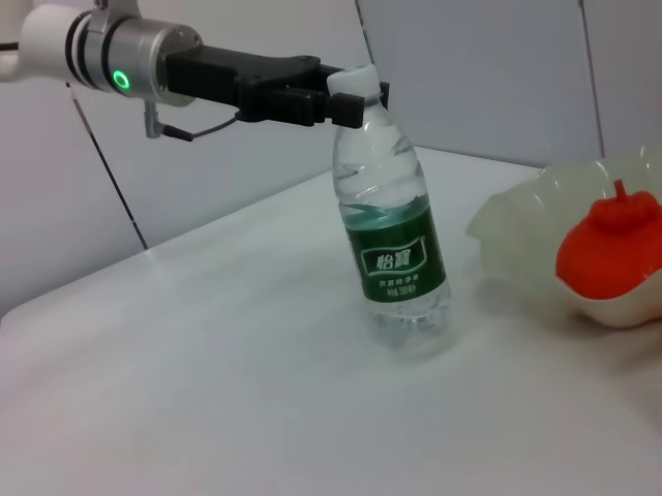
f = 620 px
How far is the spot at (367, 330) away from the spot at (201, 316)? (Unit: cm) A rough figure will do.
19 cm

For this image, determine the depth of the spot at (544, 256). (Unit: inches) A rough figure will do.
19 in

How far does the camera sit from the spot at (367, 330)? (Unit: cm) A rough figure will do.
49 cm

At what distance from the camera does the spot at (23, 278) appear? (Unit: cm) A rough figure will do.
81 cm

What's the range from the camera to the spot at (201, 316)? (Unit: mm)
608 mm

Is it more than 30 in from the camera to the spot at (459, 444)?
No

